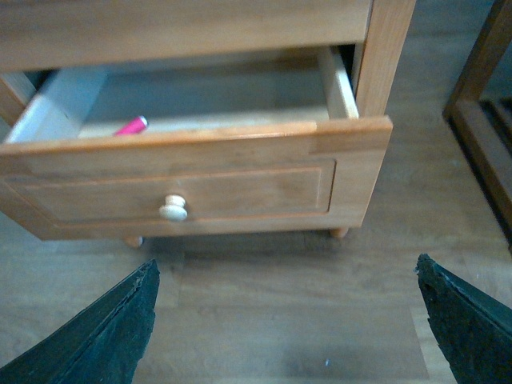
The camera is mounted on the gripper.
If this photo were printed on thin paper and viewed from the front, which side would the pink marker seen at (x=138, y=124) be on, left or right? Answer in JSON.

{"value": "left"}

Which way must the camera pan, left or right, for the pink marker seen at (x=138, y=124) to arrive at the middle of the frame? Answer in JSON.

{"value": "left"}

